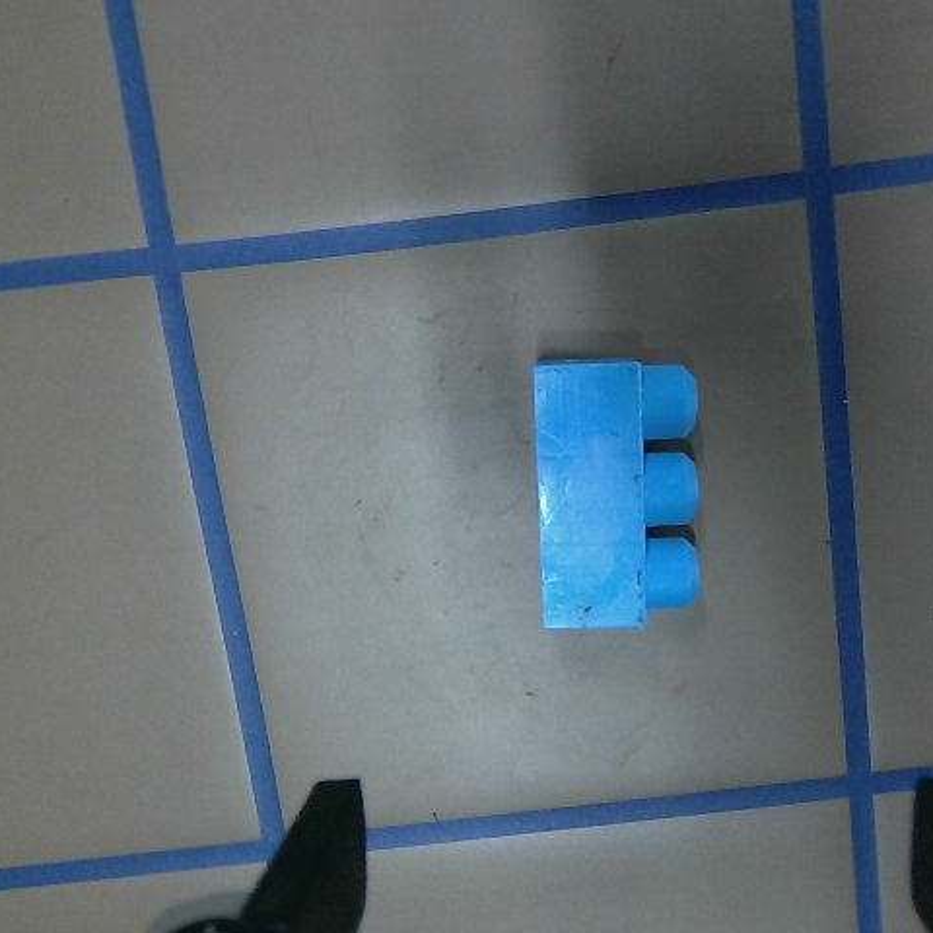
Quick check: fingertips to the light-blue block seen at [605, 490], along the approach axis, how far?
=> The light-blue block seen at [605, 490] is 6.3 in ahead.
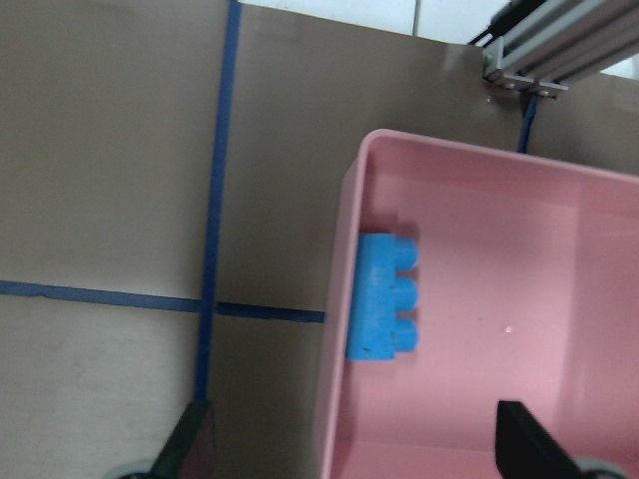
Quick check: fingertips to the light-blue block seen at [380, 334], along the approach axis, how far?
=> The light-blue block seen at [380, 334] is 7.2 in ahead.
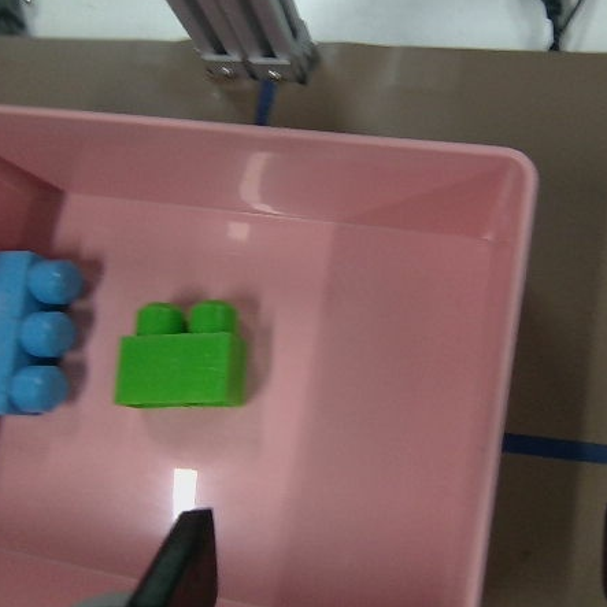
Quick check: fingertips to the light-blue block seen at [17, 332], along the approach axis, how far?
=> The light-blue block seen at [17, 332] is 8.1 in ahead.
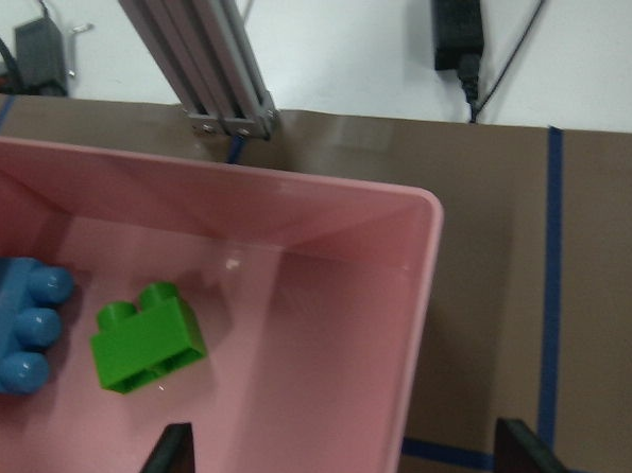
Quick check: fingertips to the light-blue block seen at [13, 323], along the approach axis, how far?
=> The light-blue block seen at [13, 323] is 7.2 in ahead.
